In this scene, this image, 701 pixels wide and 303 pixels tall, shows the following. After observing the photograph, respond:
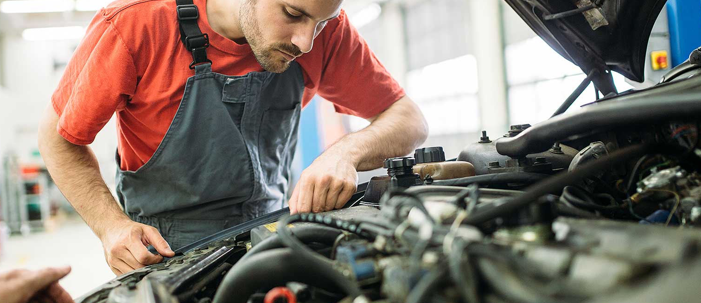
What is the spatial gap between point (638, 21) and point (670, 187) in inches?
30.0

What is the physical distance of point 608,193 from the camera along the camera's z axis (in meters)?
0.86

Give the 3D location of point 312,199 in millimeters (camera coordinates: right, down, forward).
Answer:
(-84, 105, 1092)

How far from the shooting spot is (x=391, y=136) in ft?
5.18

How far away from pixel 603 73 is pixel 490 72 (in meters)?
5.79

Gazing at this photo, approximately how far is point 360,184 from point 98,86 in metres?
0.73

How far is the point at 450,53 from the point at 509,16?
1.27m

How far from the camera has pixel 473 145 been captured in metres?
1.22

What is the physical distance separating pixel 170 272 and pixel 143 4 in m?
0.87

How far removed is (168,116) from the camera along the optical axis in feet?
4.74

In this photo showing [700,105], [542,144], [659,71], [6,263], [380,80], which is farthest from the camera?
[6,263]

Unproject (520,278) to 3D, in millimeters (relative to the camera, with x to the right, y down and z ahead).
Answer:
(131, 98, 394)

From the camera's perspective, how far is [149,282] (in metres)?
0.65

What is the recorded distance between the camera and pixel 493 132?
7.11 meters

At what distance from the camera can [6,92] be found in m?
9.19

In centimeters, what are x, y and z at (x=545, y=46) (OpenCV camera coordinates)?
(235, -127, 614)

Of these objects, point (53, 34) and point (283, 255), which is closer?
point (283, 255)

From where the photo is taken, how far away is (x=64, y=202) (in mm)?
9844

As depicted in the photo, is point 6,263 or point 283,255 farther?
point 6,263

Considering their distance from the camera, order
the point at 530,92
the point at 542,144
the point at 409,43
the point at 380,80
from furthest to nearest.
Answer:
the point at 409,43 > the point at 530,92 > the point at 380,80 > the point at 542,144

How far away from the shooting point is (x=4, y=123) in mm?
8916

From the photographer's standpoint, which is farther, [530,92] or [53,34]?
[53,34]

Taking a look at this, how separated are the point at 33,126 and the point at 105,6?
33.5 ft
